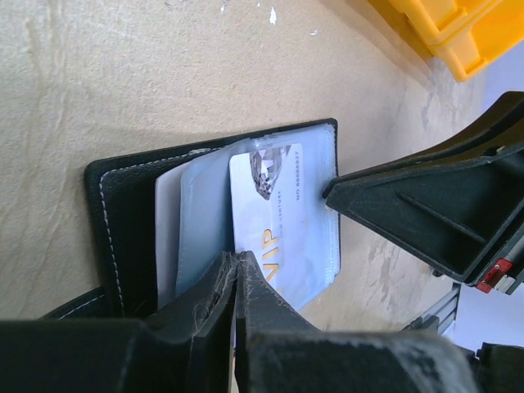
(1) Where along the depth axis is the white VIP card located at <268, 205>, counting from the camera?
(A) 94 millimetres
(B) 165 millimetres
Solution: (B) 165 millimetres
(2) Test item: indicate whether the white VIP card located at <268, 205> is located left or right of the gripper.
(A) left
(B) right
Solution: (B) right
